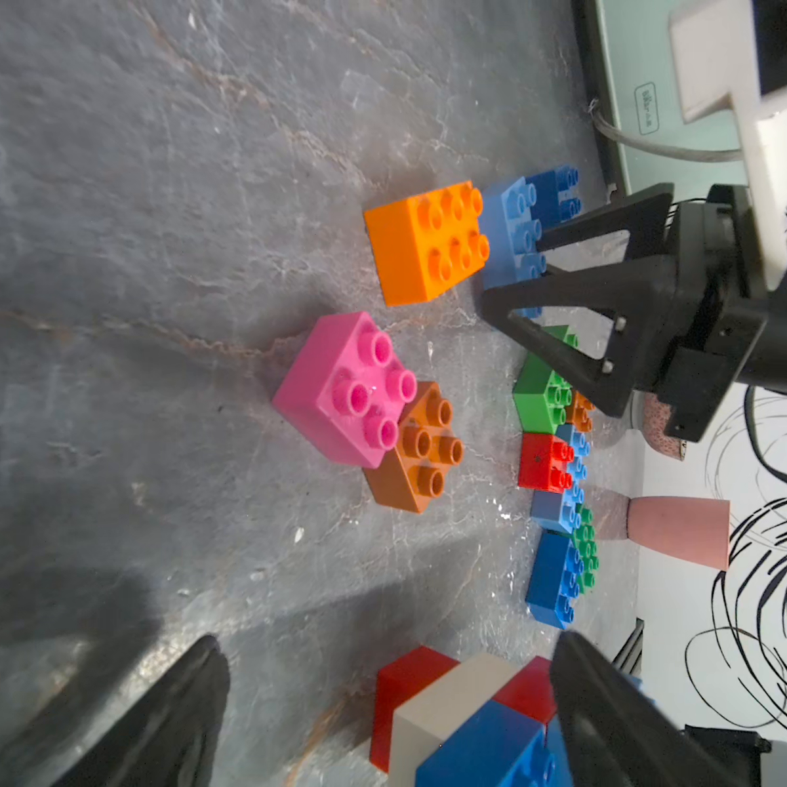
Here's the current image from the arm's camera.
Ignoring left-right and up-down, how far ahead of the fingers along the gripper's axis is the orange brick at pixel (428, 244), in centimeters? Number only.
9.4
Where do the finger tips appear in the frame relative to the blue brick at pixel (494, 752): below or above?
above
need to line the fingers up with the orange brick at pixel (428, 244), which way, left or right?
right
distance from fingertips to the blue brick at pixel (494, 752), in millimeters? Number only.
61
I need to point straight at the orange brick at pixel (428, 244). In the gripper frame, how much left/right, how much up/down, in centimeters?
1.4 to the right, 6.4 up
